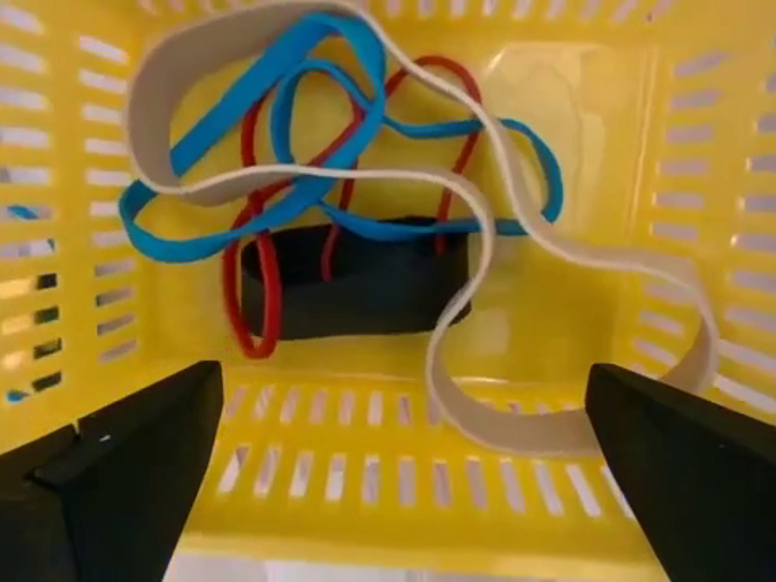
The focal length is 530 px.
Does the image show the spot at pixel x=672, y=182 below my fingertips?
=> no
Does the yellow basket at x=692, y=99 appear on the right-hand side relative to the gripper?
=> yes
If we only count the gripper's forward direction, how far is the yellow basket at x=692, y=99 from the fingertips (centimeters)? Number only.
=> 4.4
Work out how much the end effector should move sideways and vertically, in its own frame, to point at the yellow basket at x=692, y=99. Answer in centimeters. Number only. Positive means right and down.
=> 7.4, -5.5
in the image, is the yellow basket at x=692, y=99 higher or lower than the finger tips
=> higher
